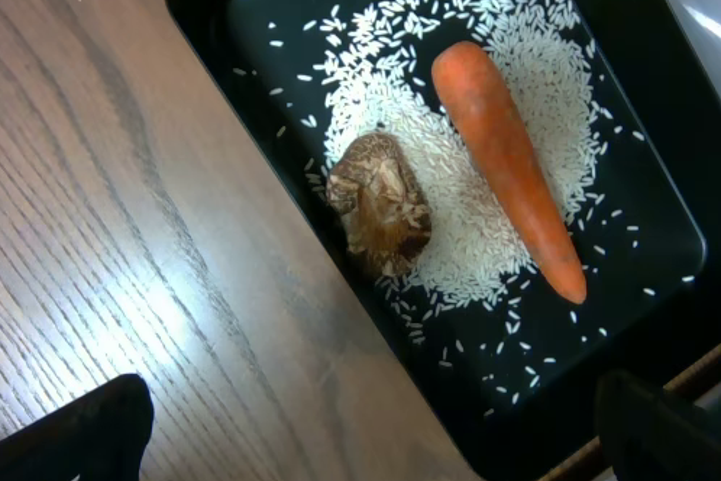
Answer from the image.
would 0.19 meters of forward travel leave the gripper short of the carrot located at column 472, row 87 No
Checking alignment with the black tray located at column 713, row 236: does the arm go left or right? Right for the black tray located at column 713, row 236.
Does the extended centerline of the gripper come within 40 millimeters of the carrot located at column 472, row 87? No
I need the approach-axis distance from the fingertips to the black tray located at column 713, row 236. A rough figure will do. Close to 0.16 meters.
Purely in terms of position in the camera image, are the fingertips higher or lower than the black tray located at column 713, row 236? The fingertips are lower in the camera image.
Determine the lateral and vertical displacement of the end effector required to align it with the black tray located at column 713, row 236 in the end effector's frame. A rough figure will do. Move 0.18 meters right and 0.04 meters down.
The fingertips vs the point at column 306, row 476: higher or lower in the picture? The fingertips are higher in the picture.
